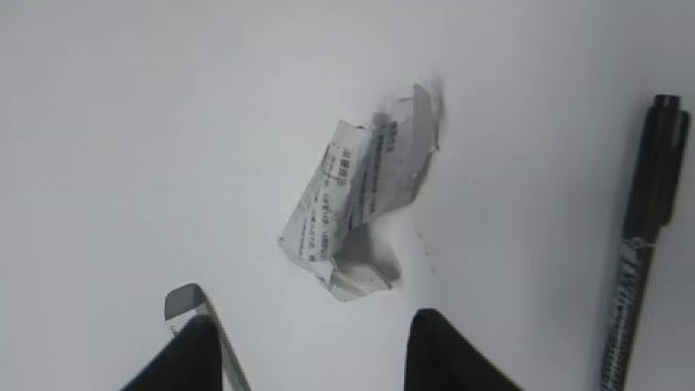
Q1. Figure out whether the pen at (667, 124) lies left or right of the hand.
A1. right

Q2. Estimate depth: the pen at (667, 124). (Unit: metres) Leave out the unit.
A2. 0.185

Q3. vertical offset of the pen at (667, 124) from the tool axis in the gripper's own frame in metres? Leave out the unit. Positive means up.
A3. +0.029

